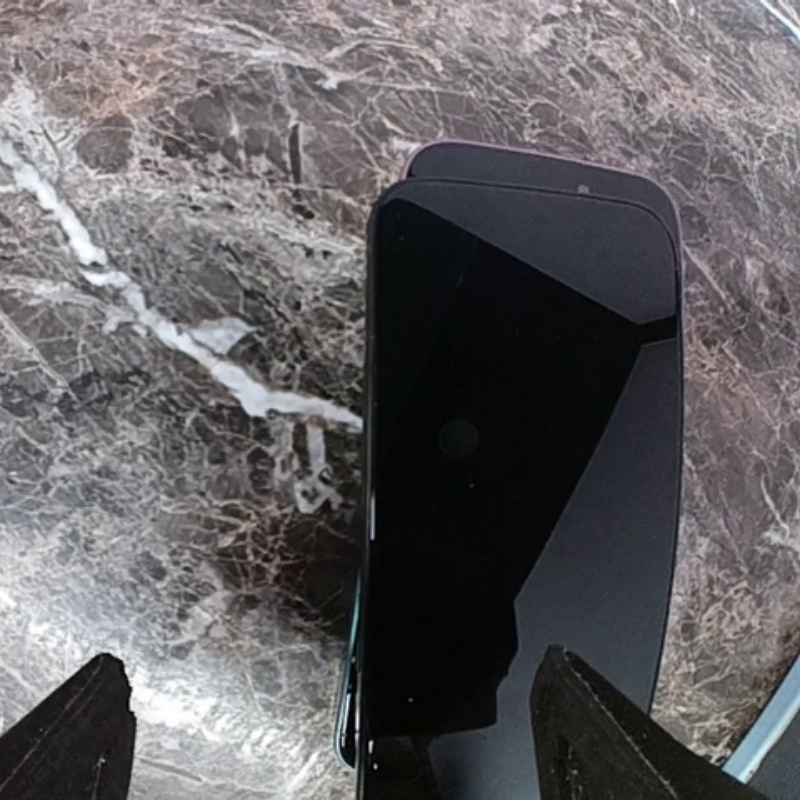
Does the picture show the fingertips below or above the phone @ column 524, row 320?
below
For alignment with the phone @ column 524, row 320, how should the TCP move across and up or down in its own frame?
right by 38 millimeters and up by 55 millimeters
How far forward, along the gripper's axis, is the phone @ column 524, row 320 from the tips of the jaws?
44 millimeters
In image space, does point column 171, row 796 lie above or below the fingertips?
below
